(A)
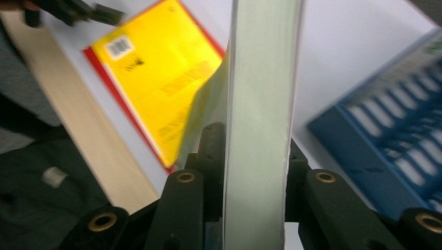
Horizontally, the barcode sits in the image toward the left.
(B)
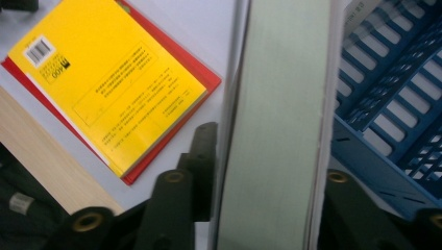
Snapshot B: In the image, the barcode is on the left.
